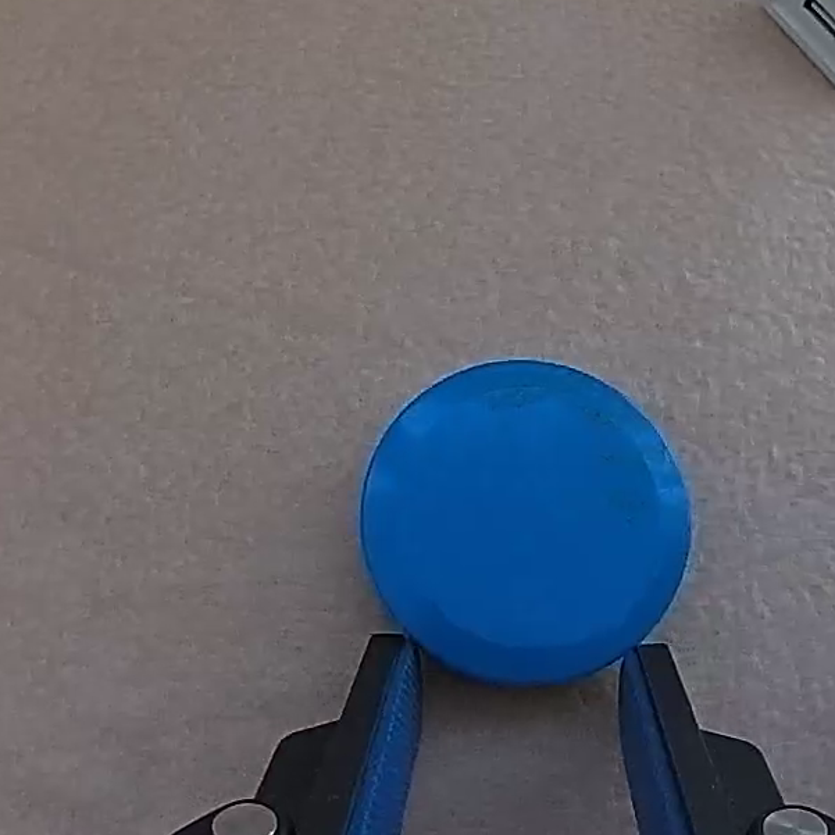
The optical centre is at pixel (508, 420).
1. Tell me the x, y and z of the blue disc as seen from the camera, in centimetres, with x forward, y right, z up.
(11.9, 0.1, -1.0)
